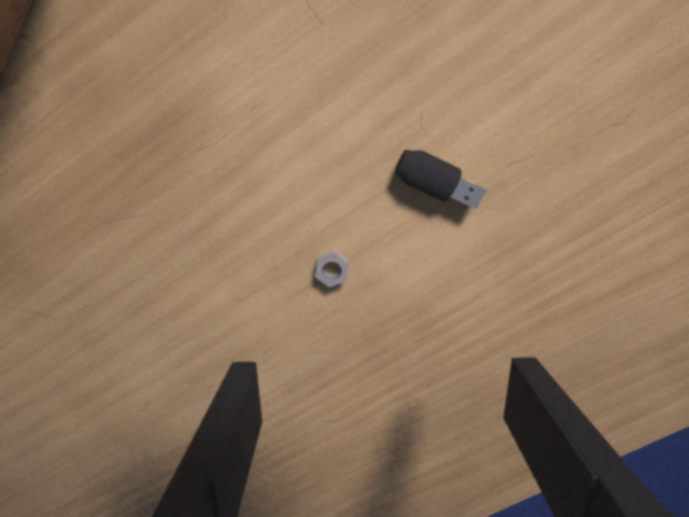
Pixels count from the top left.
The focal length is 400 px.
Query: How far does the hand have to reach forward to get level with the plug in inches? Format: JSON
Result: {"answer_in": 2.0}
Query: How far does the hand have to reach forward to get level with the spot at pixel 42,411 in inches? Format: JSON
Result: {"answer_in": 2.4}
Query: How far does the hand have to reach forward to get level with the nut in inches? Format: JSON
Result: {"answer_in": 2.3}
